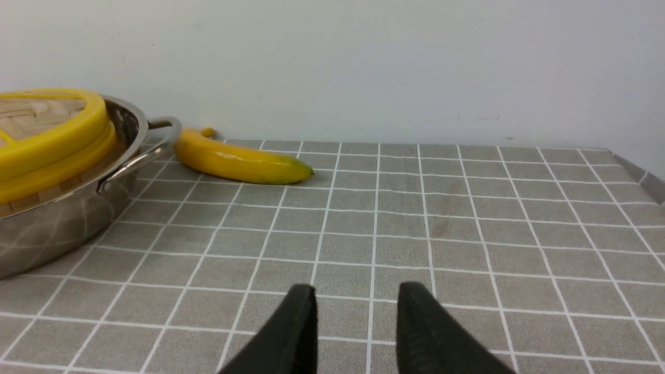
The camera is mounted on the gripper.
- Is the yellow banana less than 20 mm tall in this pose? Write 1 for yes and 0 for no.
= 0
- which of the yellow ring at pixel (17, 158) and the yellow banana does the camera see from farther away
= yellow banana
